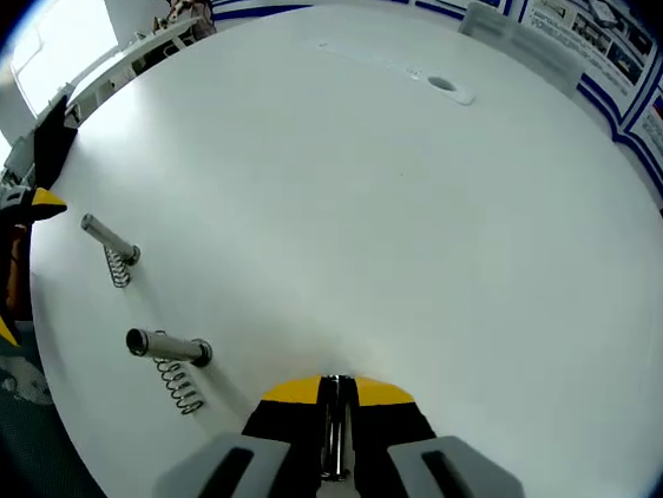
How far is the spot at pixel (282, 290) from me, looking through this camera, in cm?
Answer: 14 centimetres
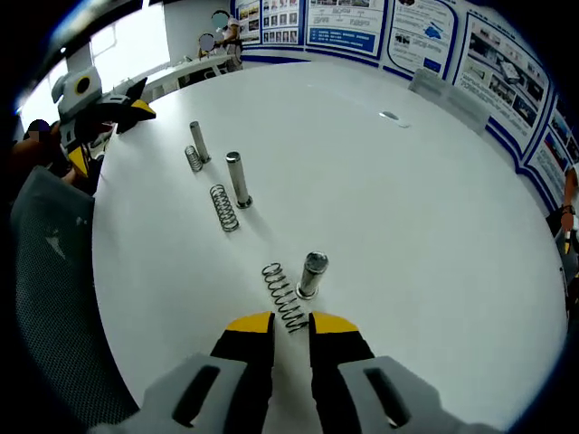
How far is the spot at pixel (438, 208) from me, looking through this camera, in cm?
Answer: 19 centimetres
